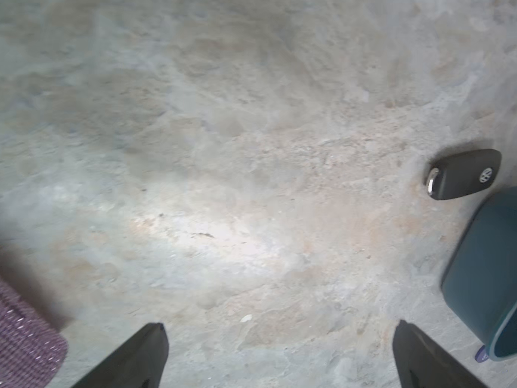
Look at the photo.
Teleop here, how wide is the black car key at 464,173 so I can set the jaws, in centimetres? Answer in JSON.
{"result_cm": 3.5}

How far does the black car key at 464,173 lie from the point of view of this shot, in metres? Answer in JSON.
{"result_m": 0.195}

